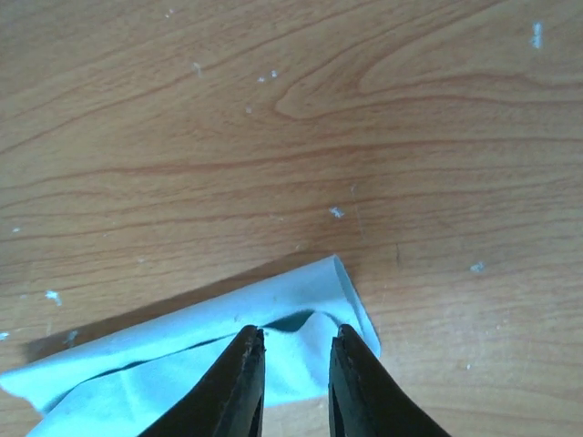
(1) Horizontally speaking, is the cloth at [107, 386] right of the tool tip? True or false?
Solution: False.
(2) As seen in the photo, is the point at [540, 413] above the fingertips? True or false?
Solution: False.
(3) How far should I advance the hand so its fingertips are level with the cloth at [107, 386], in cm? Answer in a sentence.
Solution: The axial distance from the jaws to the cloth at [107, 386] is 1.6cm.
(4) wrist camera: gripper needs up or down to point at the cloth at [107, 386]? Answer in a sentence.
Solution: As shown by the wrist cam, the gripper reaches the cloth at [107, 386] in aim by moving down.
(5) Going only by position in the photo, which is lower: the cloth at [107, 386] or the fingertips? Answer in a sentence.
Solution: In the photo, the cloth at [107, 386] appears lower than the fingertips.
